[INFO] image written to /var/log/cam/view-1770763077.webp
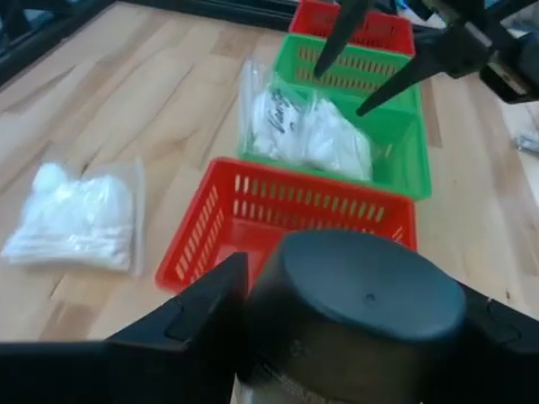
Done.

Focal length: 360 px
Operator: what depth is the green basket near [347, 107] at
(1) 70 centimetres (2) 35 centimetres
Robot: 2
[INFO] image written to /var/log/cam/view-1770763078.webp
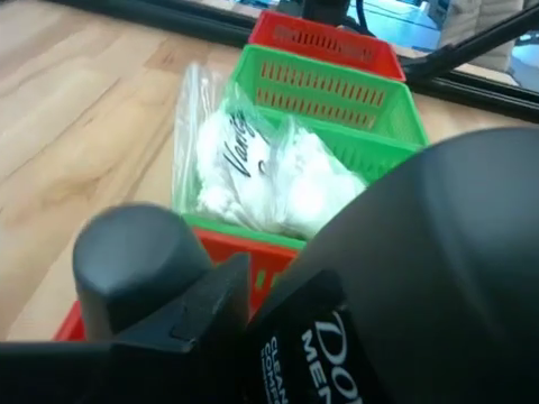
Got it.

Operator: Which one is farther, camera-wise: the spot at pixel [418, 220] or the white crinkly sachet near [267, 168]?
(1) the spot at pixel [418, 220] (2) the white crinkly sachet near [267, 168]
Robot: 2
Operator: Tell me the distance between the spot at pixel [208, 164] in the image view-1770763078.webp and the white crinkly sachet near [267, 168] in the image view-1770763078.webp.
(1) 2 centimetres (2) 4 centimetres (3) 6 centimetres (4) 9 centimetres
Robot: 2
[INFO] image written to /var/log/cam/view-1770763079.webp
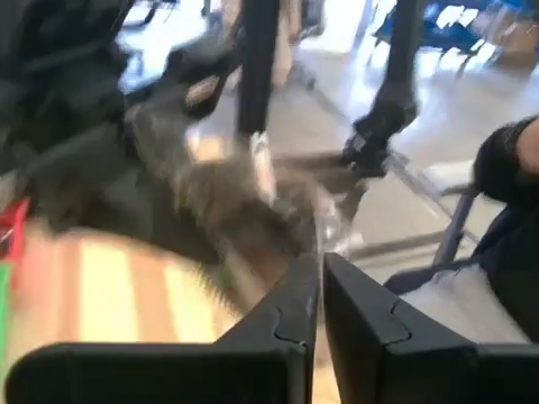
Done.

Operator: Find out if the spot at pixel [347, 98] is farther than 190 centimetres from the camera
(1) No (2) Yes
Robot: 2
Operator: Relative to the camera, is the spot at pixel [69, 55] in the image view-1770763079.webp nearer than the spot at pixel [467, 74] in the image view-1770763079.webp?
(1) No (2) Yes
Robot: 2
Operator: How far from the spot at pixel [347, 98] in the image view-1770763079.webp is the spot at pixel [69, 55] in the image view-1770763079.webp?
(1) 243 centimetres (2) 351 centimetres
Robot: 2
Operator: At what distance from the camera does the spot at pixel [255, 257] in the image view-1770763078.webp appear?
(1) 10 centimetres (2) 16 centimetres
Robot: 2
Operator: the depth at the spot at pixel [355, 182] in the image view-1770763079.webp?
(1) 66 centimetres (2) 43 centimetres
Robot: 1
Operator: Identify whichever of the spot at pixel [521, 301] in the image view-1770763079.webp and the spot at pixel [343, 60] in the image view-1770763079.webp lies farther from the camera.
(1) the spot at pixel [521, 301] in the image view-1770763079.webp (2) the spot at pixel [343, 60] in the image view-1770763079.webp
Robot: 2
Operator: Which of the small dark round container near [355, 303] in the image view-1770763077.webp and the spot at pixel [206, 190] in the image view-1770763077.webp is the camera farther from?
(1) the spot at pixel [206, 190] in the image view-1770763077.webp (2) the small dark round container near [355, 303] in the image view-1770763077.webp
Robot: 1
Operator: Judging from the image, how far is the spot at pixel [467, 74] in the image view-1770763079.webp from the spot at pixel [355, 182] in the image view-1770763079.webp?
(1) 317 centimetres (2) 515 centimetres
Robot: 2
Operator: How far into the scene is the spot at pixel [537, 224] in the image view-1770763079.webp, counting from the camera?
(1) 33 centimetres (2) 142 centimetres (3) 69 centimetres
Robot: 3
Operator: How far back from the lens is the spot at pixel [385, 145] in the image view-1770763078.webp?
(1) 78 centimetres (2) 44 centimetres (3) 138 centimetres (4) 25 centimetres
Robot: 4
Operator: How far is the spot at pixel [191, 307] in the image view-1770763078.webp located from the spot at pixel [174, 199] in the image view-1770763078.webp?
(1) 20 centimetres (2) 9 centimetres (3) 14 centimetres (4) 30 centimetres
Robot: 2
